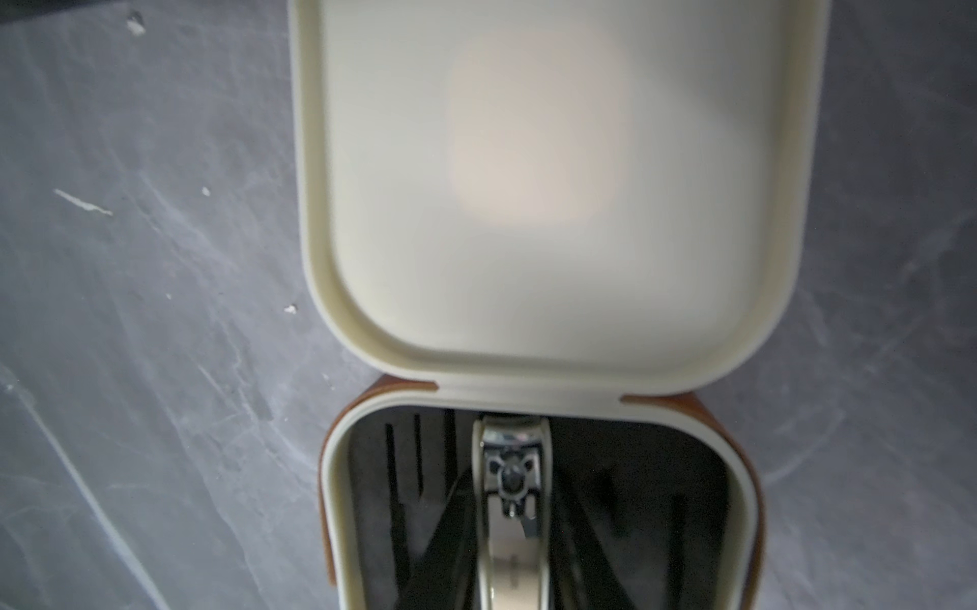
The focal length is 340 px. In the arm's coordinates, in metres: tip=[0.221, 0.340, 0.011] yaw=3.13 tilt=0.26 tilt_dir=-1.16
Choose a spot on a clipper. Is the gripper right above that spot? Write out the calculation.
Clipper: at (511, 475)
Going straight down, the gripper lands at: (497, 495)
Offset right in the image ≈ 0.005 m
Offset up in the image ≈ 0.018 m
Image right, in the arm's axes = (cos(yaw), sin(yaw)) = (cos(3.13), sin(3.13)) = (-1.000, 0.012)
Image up, in the arm's axes = (-sin(yaw), cos(yaw)) = (-0.012, -1.000)
Move = offset right · image right + offset up · image up = 0.005 · (-1.000, 0.012) + 0.018 · (-0.012, -1.000) = (-0.005, -0.018) m
Goal = tip + move = (0.221, 0.340) + (-0.005, -0.018) = (0.216, 0.322) m
Length of the move = √((-0.005)² + (-0.018)²) = 0.019 m
Lined up (within 0.02 m)? 0.019 < 0.02, so yes
